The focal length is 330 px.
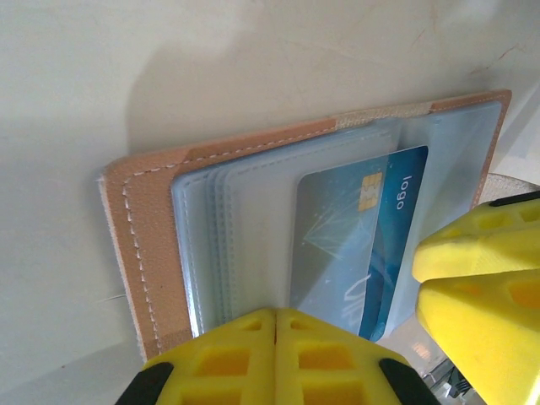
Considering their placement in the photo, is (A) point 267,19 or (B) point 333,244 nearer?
(A) point 267,19

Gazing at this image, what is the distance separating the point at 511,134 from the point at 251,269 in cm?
16.4

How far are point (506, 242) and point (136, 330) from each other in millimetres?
114

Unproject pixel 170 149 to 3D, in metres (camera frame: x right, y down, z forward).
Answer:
(-0.019, -0.010, 0.065)

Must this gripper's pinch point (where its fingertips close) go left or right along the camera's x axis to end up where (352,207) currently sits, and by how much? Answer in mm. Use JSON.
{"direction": "right", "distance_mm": 23}

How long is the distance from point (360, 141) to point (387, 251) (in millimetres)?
49

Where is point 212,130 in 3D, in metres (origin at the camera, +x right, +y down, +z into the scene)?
(-0.012, -0.015, 0.070)

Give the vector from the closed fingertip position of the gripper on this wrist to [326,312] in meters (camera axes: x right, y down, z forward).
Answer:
(0.017, 0.002, 0.017)

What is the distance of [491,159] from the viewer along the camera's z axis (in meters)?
0.150

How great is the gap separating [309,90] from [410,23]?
40 mm

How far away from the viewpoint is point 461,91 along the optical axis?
0.408 ft

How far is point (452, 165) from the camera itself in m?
0.128

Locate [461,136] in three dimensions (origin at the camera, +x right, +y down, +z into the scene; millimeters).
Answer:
(72, -25, 124)

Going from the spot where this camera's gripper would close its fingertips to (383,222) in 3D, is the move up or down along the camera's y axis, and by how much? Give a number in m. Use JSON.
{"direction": "up", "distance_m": 0.028}

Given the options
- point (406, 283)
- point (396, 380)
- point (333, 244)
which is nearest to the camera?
point (396, 380)

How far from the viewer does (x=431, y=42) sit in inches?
4.02

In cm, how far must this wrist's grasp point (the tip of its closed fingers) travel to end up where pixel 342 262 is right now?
2.9

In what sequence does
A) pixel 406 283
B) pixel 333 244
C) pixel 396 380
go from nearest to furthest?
pixel 396 380
pixel 333 244
pixel 406 283

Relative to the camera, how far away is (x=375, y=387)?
2.19 inches

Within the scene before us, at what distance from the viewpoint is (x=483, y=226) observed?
121 mm

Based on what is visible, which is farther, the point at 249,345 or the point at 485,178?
the point at 485,178

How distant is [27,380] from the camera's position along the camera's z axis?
68mm

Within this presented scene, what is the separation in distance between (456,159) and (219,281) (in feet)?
0.342

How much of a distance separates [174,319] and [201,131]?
0.044 metres

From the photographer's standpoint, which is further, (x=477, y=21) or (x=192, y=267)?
(x=477, y=21)

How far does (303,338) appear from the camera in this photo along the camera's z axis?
0.072 m

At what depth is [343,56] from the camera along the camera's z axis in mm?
84
